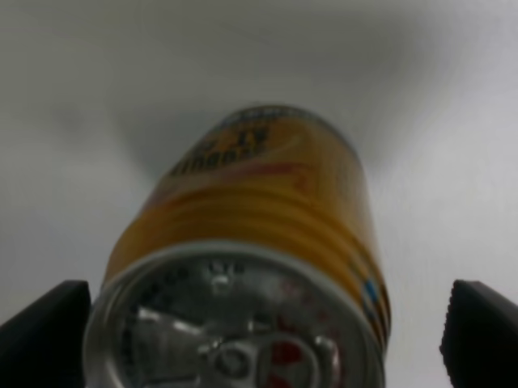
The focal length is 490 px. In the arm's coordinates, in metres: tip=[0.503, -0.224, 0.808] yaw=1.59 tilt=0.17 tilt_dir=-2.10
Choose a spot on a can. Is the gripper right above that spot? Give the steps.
Can: pixel (244, 279)
Spot straight below the gripper: (270, 317)
Offset right in the image: about -0.003 m
Offset up in the image: about 0.025 m
Image right, in the arm's axes = (cos(yaw), sin(yaw)) = (cos(1.59), sin(1.59)) = (-0.019, 1.000)
Image up, in the arm's axes = (-sin(yaw), cos(yaw)) = (-1.000, -0.019)
Move = offset right * image right + offset up * image up = -0.003 * (-0.019, 1.000) + 0.025 * (-1.000, -0.019) = (-0.025, -0.003) m
New position = tip + move = (0.503, -0.224) + (-0.025, -0.003) = (0.478, -0.227) m
Length of the move = sqrt((-0.025)^2 + (-0.003)^2) = 0.025 m
Lined up (within 0.02 m)? 0.025 >= 0.02, so no
